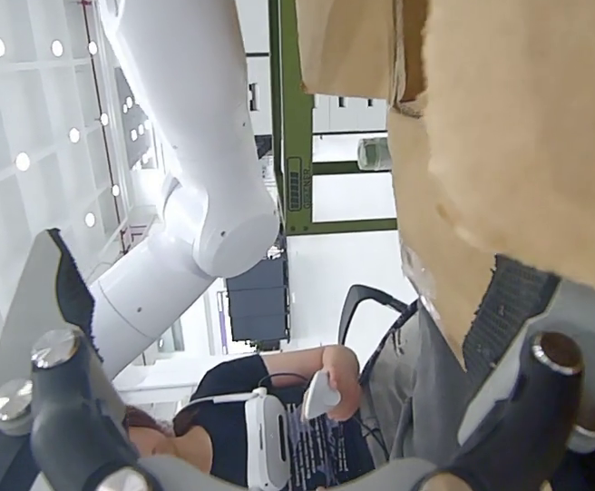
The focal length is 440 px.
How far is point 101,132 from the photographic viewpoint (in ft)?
23.07

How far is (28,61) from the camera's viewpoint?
18.105 feet

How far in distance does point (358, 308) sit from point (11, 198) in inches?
218.70

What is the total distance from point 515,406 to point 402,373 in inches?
30.46

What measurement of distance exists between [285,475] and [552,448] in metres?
0.82

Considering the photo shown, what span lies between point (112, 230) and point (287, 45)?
7241 millimetres

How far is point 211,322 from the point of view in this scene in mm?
6324

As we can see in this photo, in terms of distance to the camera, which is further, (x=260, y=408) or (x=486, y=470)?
(x=260, y=408)

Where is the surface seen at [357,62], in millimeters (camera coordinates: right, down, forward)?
(42, -134, 306)

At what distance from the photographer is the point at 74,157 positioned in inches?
251.89

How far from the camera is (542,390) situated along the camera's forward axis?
0.07 m

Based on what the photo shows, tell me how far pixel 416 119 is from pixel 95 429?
0.20m

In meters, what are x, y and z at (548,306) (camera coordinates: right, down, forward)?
(0.046, 0.011, 0.080)

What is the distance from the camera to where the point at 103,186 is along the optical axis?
702.4 cm

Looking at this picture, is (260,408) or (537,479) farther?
(260,408)

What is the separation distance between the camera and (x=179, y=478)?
0.06 meters

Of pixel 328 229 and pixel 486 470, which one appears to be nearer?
pixel 486 470

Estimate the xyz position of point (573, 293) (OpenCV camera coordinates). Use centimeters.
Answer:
(5.1, 0.9, 7.9)

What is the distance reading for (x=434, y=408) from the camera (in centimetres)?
54.8

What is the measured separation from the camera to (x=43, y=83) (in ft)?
18.96

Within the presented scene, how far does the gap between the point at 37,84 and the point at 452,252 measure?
272.12 inches
